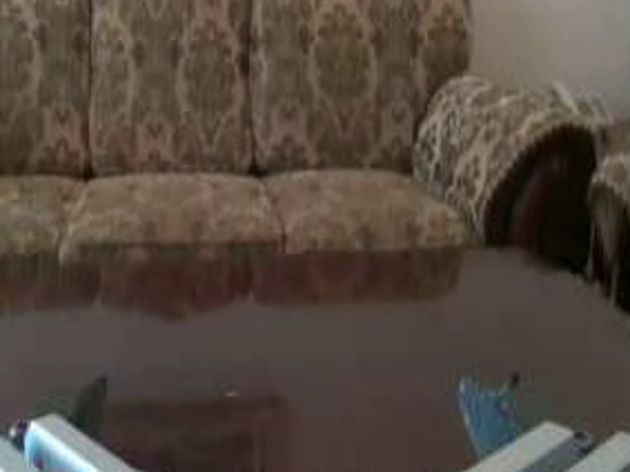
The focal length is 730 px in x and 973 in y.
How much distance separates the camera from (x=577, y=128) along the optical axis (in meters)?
1.95

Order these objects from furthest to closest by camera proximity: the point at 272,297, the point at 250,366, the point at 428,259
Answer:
the point at 428,259 > the point at 272,297 > the point at 250,366

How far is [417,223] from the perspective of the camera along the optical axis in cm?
196.8

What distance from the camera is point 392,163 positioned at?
8.208ft

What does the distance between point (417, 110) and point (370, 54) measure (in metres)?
0.22

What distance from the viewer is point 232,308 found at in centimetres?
129.9

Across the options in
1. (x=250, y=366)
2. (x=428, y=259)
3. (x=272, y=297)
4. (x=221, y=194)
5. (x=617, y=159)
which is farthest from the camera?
(x=221, y=194)

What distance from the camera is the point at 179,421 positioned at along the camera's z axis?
96.8 cm

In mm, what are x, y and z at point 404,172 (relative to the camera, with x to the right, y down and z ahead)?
(294, -167, 2513)

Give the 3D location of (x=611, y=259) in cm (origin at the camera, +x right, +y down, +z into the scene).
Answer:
(76.3, 4.0, 199.0)

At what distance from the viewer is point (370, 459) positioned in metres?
0.92

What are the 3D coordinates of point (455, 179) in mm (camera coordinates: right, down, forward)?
(399, -129, 2161)

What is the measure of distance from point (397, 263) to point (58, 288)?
67.9cm

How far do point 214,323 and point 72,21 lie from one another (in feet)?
4.61

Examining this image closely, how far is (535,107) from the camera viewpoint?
1983mm

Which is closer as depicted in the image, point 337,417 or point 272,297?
point 337,417

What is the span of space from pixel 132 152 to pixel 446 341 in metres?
1.43

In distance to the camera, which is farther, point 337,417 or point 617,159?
point 617,159

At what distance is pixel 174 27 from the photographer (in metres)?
2.37

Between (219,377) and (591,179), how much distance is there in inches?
46.62

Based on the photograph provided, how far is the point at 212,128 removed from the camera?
2.40 metres

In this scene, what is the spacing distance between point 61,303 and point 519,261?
0.92 m

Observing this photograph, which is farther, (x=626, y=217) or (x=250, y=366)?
(x=626, y=217)
